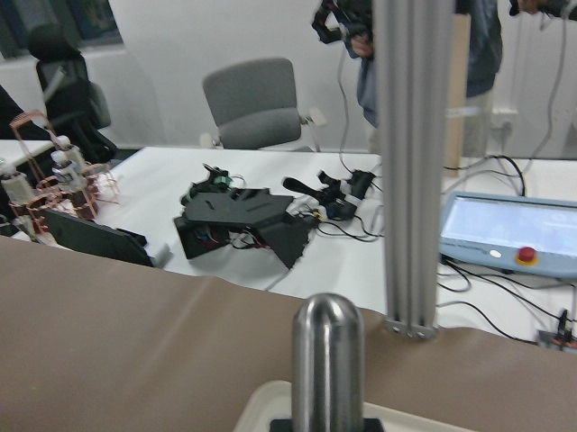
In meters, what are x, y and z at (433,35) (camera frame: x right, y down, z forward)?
(0.126, -0.157, 0.365)

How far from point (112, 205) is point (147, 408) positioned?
0.85 m

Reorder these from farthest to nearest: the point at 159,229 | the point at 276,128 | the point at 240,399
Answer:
the point at 276,128, the point at 159,229, the point at 240,399

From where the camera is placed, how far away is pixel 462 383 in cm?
50.5

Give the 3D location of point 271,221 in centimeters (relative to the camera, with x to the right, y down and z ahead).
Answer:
(-3.6, 1.5, 84.6)

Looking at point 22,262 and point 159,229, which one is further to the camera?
point 159,229

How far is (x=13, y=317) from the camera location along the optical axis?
0.76 m

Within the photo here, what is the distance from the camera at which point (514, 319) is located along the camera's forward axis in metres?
0.69

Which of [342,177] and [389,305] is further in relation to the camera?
[342,177]

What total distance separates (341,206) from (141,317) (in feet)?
1.64

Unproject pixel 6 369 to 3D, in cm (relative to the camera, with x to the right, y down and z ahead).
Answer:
(-45.0, 24.7, 66.0)

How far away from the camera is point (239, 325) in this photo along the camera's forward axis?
64.8 cm

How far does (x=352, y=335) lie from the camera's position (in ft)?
0.37

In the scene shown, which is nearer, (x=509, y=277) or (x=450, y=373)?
(x=450, y=373)

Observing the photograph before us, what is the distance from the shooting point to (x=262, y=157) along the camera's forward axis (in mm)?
1370

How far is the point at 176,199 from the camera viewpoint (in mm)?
1239

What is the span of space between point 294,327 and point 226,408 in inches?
18.68

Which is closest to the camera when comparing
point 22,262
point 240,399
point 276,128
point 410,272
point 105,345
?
point 410,272

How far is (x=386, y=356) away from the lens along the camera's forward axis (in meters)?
0.55

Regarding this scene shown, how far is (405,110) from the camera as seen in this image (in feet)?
1.33

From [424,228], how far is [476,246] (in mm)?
406

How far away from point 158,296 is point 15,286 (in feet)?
1.11

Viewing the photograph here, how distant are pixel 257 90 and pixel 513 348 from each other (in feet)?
5.56
